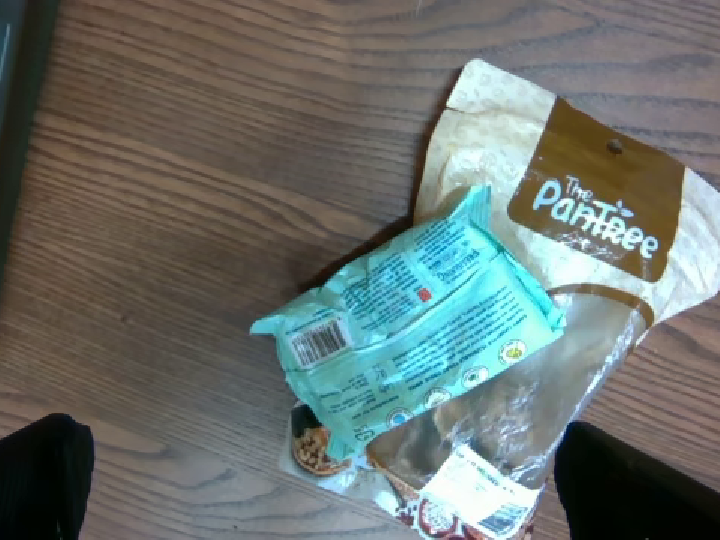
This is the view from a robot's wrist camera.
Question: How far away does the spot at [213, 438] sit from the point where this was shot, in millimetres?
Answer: 275 millimetres

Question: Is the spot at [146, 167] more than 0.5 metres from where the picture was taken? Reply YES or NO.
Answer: NO

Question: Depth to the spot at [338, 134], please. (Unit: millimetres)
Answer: 250 millimetres

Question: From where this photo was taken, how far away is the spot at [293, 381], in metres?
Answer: 0.228 metres

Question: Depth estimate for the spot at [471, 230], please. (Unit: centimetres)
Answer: 20.7 centimetres

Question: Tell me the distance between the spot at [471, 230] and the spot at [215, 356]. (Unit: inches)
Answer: 6.1 inches

